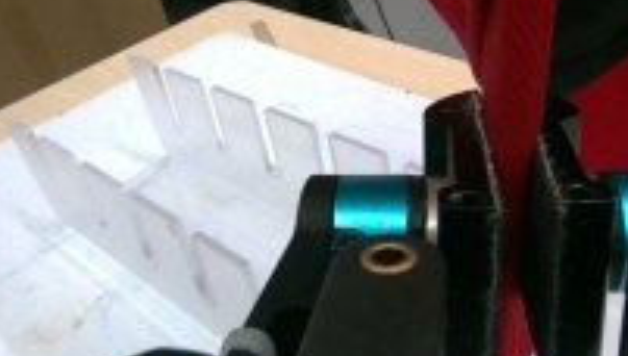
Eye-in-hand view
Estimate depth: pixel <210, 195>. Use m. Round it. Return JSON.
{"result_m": 0.37}

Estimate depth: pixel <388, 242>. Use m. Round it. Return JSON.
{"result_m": 0.07}

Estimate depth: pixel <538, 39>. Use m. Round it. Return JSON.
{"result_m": 0.08}

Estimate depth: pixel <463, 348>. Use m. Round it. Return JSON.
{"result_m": 0.09}

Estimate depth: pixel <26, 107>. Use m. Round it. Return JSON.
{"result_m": 0.53}

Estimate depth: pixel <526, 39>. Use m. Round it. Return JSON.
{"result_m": 0.08}

